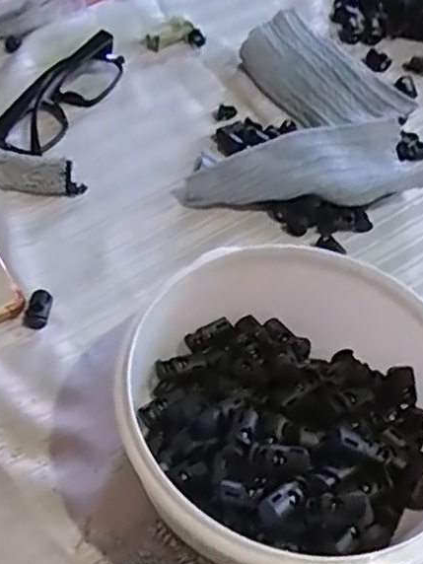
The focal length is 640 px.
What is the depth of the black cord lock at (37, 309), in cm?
39.2
